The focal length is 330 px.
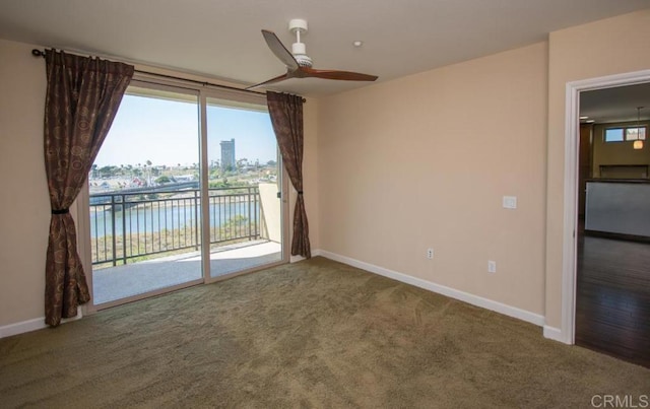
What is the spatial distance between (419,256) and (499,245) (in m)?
0.96

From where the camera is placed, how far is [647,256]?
516 cm

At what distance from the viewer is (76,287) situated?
3.21 metres

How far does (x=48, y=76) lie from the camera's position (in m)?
3.01

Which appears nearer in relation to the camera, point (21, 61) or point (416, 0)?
point (416, 0)

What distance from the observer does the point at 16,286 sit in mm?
3002

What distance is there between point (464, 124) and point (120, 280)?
180 inches

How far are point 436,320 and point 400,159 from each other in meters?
1.95

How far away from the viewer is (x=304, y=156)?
5262 millimetres

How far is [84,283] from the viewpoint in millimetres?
3264

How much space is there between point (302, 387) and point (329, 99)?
13.3ft

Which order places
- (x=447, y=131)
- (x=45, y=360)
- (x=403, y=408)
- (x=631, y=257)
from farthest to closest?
1. (x=631, y=257)
2. (x=447, y=131)
3. (x=45, y=360)
4. (x=403, y=408)

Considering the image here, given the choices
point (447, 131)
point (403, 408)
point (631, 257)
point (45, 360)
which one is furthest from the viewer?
point (631, 257)

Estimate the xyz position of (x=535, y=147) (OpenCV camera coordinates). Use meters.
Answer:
(1.92, -0.52, 3.04)

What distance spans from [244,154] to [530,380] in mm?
3941

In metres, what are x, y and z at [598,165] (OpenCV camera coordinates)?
(7.88, -1.11, 9.62)

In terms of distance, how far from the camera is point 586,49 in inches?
101

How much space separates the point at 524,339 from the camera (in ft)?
9.23

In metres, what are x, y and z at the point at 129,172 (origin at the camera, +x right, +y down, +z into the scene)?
(-2.34, -0.39, 4.00)

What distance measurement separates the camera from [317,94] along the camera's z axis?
5047mm

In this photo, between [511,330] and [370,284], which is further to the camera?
[370,284]

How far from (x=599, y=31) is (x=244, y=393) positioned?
3632 mm

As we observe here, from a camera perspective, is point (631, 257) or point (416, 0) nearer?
point (416, 0)
